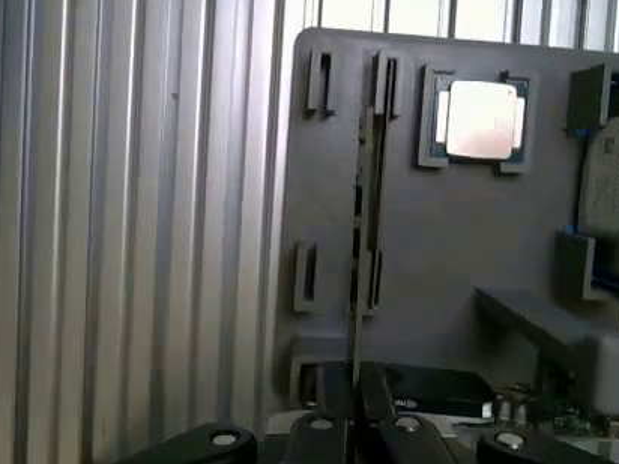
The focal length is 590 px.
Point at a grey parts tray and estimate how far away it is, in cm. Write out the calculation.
Position in the image: (457, 227)
Edge pixels: (284, 196), (572, 220)
Size in the image = sqrt((572 - 284)^2 + (220 - 196)^2) = 289 px
Actual size ≈ 17.0 cm
Depth = focal length * actual size / size in the image = 590 * 17.0 / 289 = 34.7 cm
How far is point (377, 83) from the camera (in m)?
0.318
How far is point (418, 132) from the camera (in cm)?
34.0
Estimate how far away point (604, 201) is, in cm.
31.6
